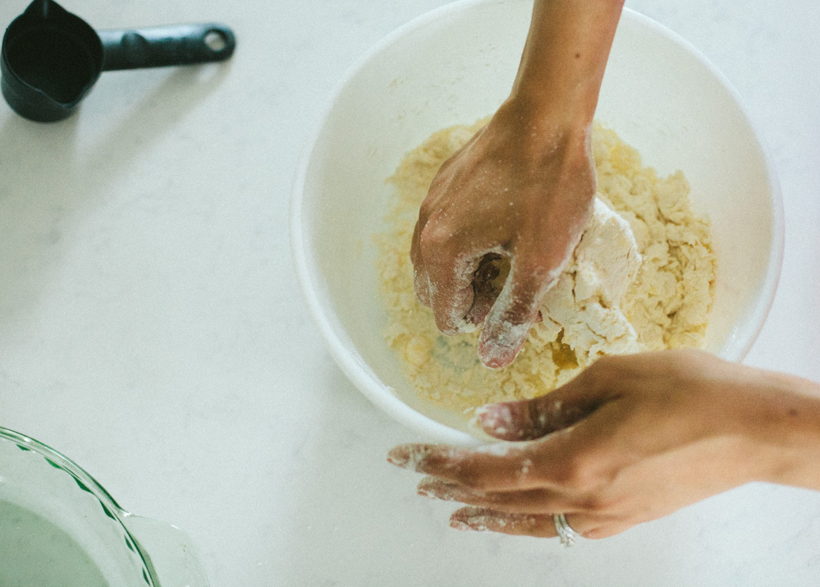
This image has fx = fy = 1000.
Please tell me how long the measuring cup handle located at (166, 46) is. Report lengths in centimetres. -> I make the measuring cup handle located at (166, 46) about 7.8 cm.
